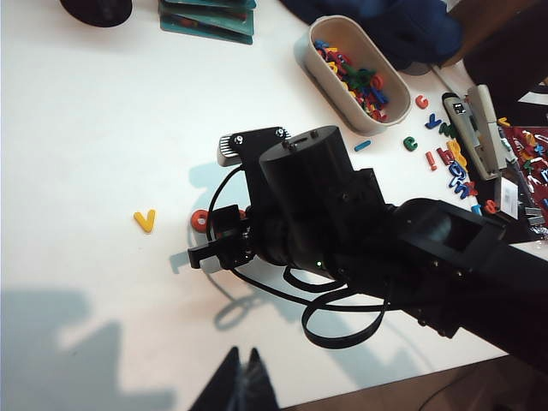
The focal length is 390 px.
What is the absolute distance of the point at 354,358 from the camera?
1.513 ft

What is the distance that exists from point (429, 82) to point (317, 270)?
0.548m

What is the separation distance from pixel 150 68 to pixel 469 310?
447 millimetres

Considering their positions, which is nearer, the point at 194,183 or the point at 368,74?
the point at 194,183

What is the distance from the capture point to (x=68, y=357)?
0.353 metres

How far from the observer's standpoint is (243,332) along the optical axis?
42.2 centimetres

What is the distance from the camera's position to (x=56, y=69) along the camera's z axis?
17.33 inches

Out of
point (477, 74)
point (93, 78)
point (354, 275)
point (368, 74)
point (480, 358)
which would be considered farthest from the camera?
point (477, 74)

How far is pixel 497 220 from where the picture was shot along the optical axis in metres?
0.645

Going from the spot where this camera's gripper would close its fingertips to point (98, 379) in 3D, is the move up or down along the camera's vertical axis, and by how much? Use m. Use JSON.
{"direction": "down", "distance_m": 0.120}

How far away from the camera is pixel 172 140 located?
46.6cm

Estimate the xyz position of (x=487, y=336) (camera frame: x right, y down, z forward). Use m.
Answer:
(0.111, 0.070, 0.210)

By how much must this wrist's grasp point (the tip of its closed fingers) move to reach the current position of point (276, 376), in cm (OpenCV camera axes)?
(0.5, 14.4, 32.4)

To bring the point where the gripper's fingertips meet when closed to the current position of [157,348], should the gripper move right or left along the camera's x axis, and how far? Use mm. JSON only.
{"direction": "left", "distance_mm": 112}

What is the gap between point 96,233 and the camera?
0.398 metres

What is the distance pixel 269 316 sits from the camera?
0.439m

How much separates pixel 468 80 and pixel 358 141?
1.092ft

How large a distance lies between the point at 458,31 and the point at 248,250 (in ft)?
1.779

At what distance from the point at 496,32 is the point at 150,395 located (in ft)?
2.633

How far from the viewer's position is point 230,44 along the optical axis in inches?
21.74

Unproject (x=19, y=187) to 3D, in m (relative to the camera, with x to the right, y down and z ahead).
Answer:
(-0.258, -0.018, 0.384)

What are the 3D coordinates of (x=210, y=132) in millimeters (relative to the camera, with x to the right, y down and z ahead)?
(-90, -94, 490)

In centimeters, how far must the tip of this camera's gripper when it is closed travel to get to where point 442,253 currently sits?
15.9

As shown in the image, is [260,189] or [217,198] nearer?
[260,189]

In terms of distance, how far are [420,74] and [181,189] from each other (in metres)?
0.495

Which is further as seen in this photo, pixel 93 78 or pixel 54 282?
pixel 93 78

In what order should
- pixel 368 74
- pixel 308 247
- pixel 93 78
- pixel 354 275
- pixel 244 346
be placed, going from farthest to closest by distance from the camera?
pixel 368 74 > pixel 93 78 > pixel 244 346 > pixel 308 247 > pixel 354 275
